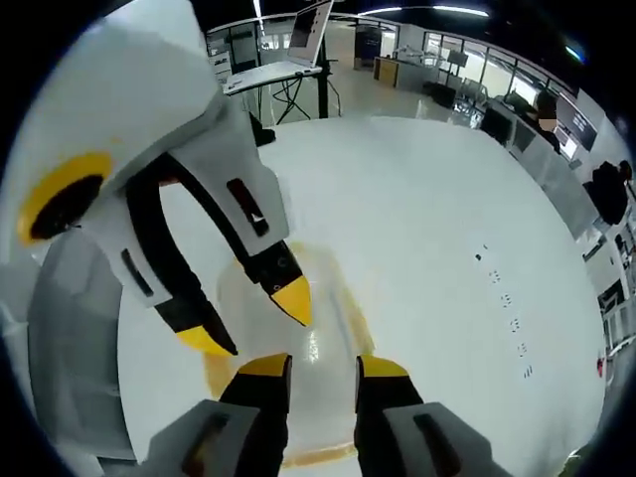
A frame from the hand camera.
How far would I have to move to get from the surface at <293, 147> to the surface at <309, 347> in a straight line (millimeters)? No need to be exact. 393
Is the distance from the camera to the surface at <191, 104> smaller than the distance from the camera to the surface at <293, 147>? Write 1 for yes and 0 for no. 1
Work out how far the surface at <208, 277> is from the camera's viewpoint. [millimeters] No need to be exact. 253
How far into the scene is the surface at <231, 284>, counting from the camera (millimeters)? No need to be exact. 248
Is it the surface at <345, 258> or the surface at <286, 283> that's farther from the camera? surface at <345, 258>
